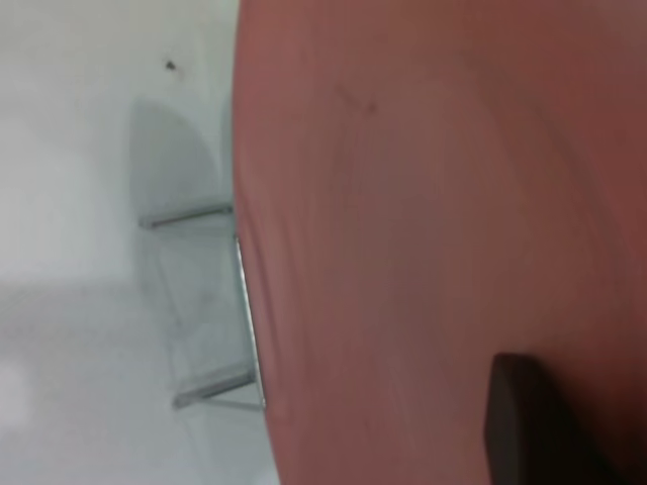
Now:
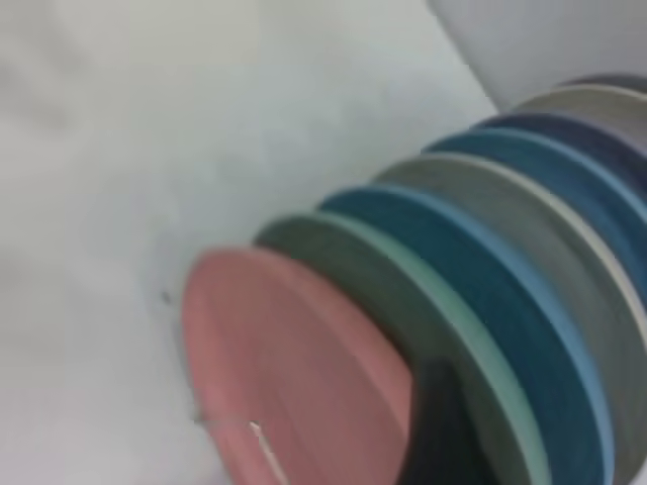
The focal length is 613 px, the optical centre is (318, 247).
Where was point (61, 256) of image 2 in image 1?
out of view
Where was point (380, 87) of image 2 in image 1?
out of view
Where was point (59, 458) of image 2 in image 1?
out of view
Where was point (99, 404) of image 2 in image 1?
[52, 172]
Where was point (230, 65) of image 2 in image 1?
out of view
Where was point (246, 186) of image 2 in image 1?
out of view
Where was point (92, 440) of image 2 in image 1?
[31, 210]
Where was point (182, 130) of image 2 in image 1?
out of view
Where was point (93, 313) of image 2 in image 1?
[76, 60]
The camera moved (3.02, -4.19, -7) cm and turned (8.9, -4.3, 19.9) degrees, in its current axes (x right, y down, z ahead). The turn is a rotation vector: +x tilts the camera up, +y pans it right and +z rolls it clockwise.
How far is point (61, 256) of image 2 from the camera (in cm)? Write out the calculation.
In image 1: out of view, so can't triangulate
Estimated depth: about 37.5 cm
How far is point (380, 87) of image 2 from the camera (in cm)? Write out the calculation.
In image 1: out of view, so can't triangulate
Estimated depth: about 50.0 cm
